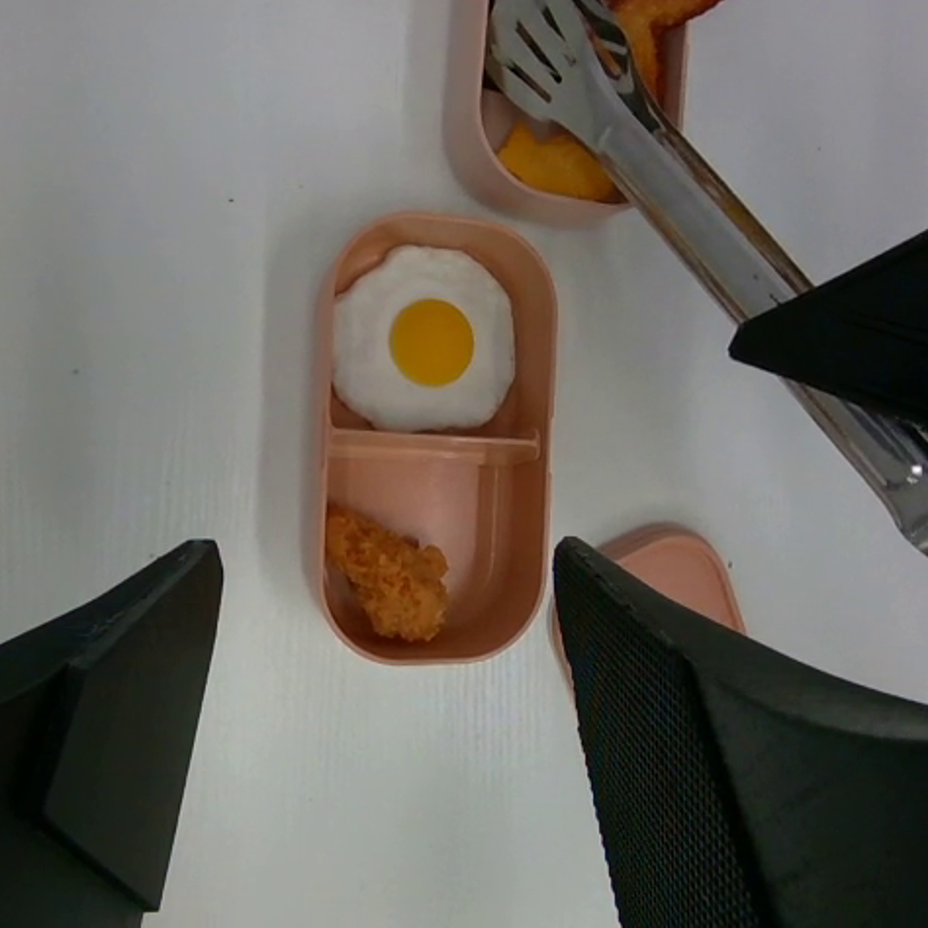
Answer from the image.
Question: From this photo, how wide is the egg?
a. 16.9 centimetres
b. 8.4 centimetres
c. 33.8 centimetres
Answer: b

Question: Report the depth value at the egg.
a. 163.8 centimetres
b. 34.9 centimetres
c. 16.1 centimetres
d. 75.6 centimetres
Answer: b

